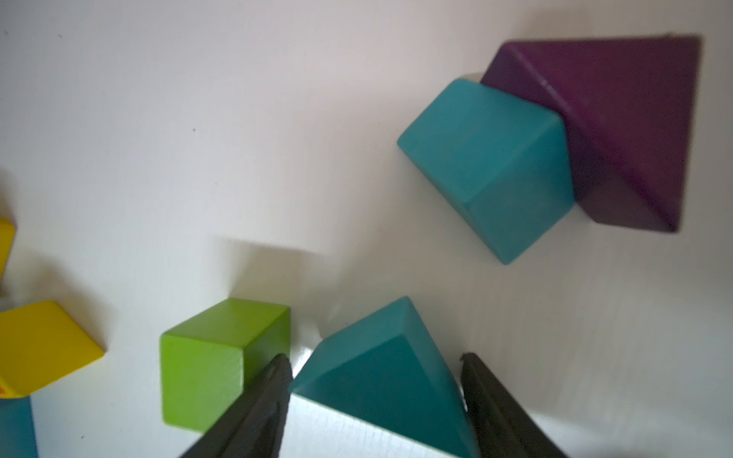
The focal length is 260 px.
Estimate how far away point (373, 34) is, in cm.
9.2
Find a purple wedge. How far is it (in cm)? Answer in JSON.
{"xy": [619, 118], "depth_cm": 5.8}
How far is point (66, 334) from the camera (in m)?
0.11
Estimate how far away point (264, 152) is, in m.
0.10
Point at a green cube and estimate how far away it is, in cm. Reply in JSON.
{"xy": [221, 357], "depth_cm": 7.9}
